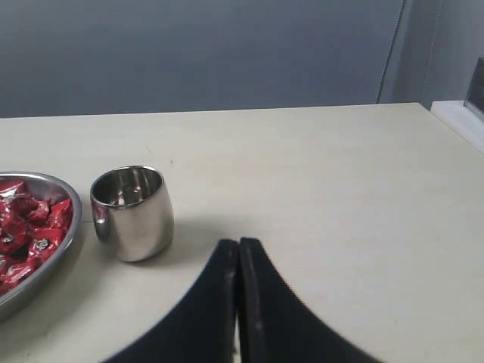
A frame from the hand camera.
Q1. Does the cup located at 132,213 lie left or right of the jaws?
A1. Left.

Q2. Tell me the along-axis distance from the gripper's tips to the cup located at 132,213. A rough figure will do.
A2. 192 mm.

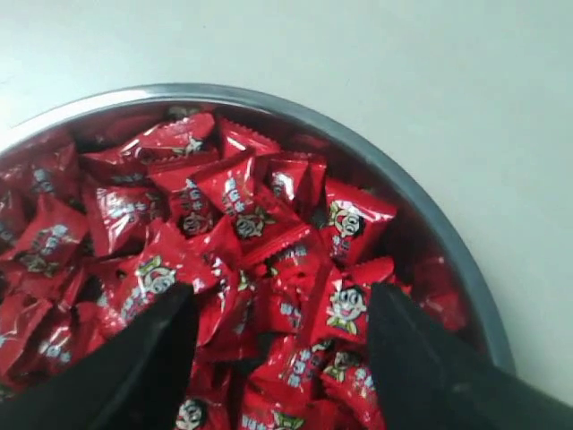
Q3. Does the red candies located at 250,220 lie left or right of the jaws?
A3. Left.

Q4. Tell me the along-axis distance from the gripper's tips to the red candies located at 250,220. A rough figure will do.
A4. 54 mm.

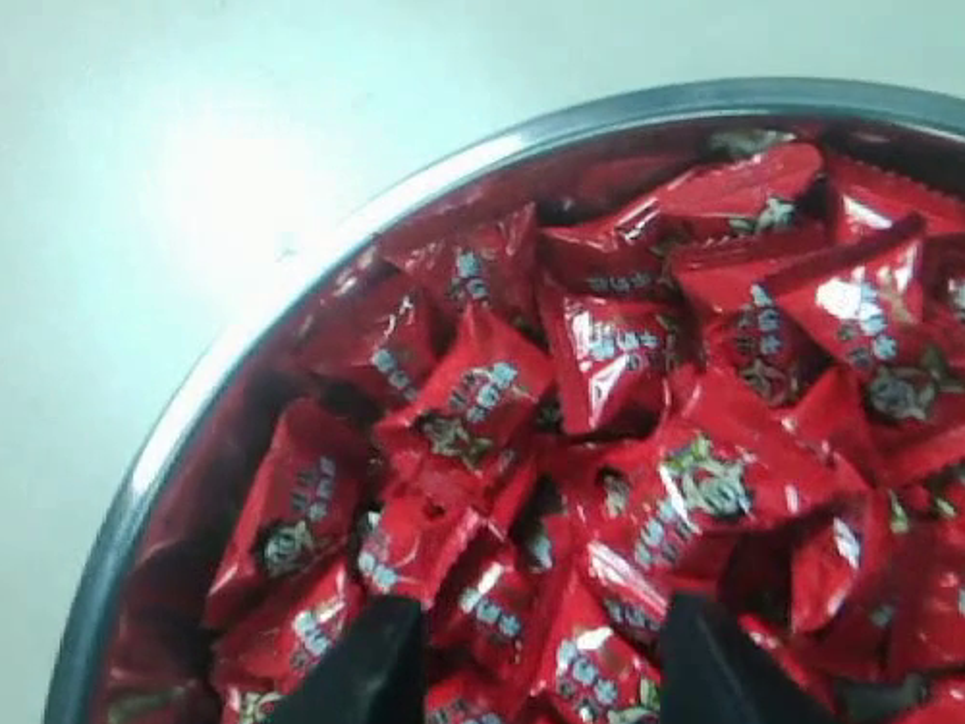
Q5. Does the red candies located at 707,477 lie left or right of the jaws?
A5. Right.

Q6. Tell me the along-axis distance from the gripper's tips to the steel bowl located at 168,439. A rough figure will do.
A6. 70 mm.

